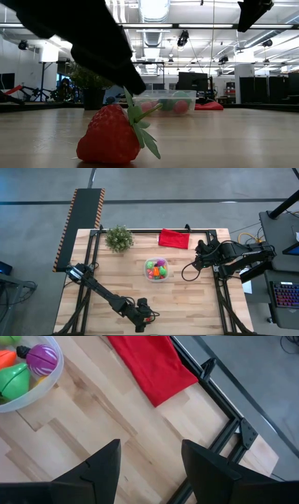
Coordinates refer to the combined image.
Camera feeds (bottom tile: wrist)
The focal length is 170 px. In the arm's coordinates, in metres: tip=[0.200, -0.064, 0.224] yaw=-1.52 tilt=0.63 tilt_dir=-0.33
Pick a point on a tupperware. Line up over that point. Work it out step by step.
Tupperware: pixel (25, 398)
Spot straight below the gripper: (114, 452)
Offset right in the picture ≈ -0.150 m
Offset up in the picture ≈ 0.082 m
Picture right, in the arm's axes = (cos(yaw), sin(yaw)) = (cos(-1.52), sin(-1.52)) = (0.051, -0.999)
Picture up, in the arm's axes = (-sin(yaw), cos(yaw)) = (0.999, 0.051)
Move = offset right · picture right + offset up · picture up = -0.150 · (0.051, -0.999) + 0.082 · (0.999, 0.051) = (0.074, 0.154) m
New position = tip + move = (0.200, -0.064) + (0.074, 0.154) = (0.274, 0.090) m
Length of the move = √(0.074² + 0.154²) = 0.171 m
Lined up to begin with (within 0.02 m)? 0.171 ≥ 0.02, so no
